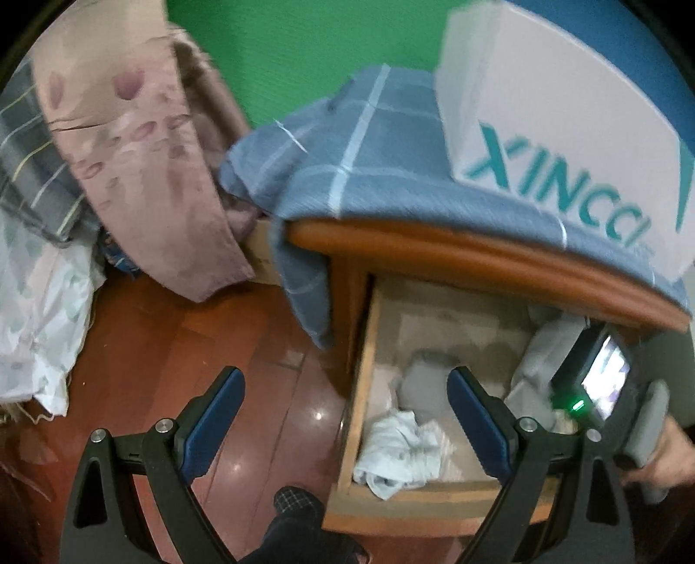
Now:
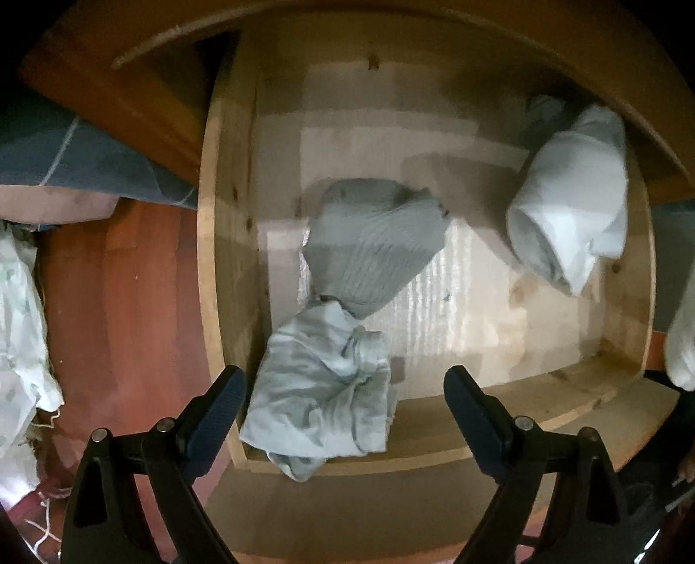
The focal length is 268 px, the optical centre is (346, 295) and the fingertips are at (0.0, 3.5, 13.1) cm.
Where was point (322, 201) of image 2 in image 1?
[412, 358]
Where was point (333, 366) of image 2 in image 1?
[411, 440]
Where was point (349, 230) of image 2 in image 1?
[425, 375]
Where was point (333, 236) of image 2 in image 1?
[416, 378]
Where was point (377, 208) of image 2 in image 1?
[440, 366]
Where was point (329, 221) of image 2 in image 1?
[416, 370]
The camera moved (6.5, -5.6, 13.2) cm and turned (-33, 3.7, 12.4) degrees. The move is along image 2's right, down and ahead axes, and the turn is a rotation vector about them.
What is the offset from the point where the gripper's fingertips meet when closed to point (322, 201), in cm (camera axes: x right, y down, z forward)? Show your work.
Match in image 1: (412, 358)
Lens distortion: too large to triangulate
Depth by eye ≈ 15.0 cm
Right of the camera ≈ -1.4 cm
Down from the camera ≈ -5.5 cm
Offset = (right, down, depth) - fingertips = (-1.4, -5.5, 15.0) - (0.0, 3.5, 13.1) = (-1.4, -9.0, 1.9) cm
Between the fingers? no
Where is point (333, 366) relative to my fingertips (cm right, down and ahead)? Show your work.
Match in image 1: (411, 440)
Lens distortion: too large to triangulate
Depth by eye ≈ 13.1 cm
Right of the camera = (x - centre x) · depth / focal length = (333 - 346) · 13.1 / 268 = -0.6 cm
Down from the camera = (y - centre y) · depth / focal length = (366 - 295) · 13.1 / 268 = 3.5 cm
Offset = (right, down, depth) - fingertips = (-0.6, 3.5, 13.1) - (0.0, 3.5, 13.1) = (-0.6, 0.0, 0.0) cm
Between the fingers? yes
